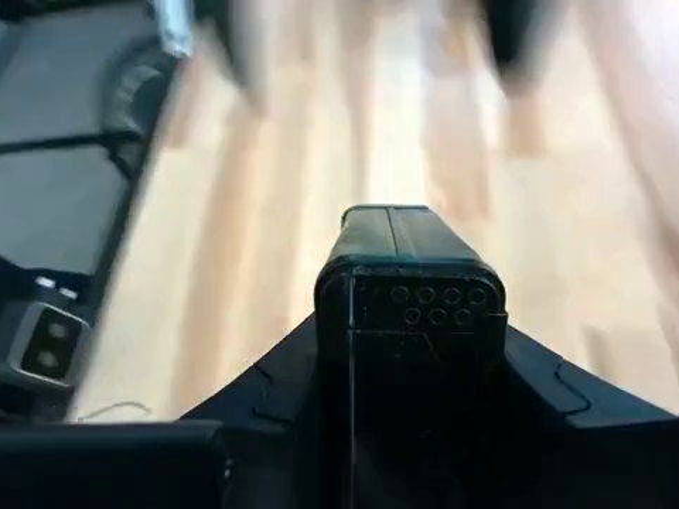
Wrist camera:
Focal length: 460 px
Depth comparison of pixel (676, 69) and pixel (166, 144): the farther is pixel (166, 144).
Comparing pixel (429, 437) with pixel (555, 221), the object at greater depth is pixel (555, 221).
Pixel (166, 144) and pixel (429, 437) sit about 39.0 centimeters from each other.
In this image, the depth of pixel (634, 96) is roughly 32.7 centimeters.
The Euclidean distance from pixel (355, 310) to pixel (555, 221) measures 26.1 centimeters.
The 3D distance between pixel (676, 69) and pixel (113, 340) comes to 45.1 centimeters.
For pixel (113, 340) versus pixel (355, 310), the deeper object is pixel (113, 340).
